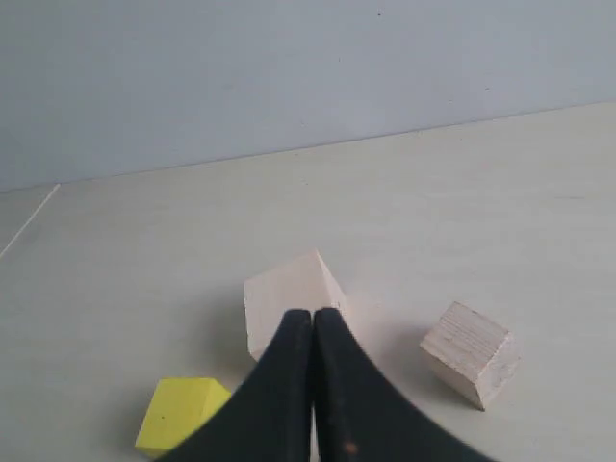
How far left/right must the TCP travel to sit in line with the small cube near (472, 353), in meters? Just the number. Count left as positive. -0.122
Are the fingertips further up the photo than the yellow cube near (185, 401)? yes
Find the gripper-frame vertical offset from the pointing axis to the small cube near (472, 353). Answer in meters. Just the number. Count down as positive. 0.145
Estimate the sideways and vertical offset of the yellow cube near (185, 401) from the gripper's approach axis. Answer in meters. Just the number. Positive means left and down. [0.105, 0.228]
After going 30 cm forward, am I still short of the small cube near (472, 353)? no
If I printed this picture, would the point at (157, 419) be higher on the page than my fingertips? no
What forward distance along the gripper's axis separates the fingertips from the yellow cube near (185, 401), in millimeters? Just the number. 235
